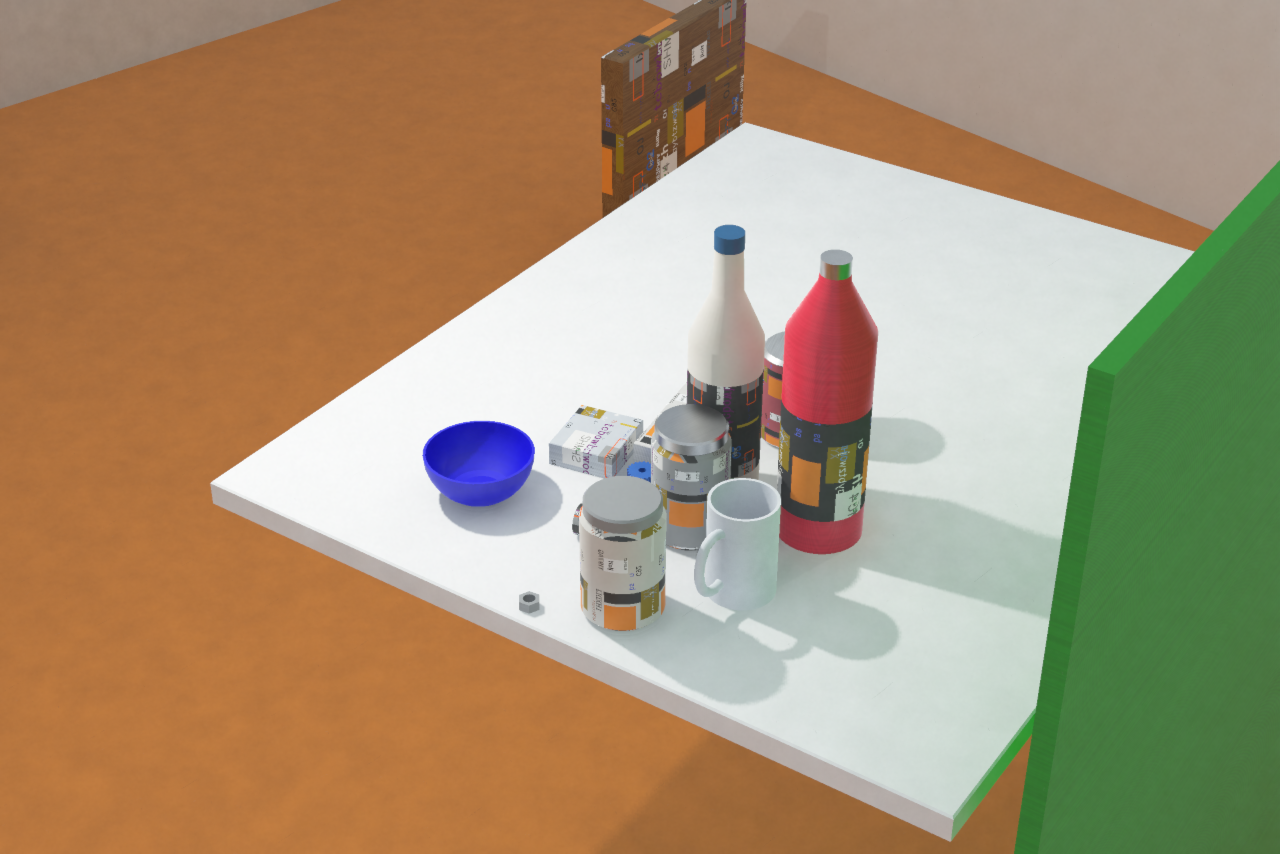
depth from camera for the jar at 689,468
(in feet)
6.3 ft.

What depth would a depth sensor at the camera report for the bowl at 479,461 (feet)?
6.8 ft.

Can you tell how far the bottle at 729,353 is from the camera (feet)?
6.3 ft.

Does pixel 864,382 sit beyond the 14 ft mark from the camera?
No.

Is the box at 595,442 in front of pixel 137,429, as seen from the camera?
Yes.

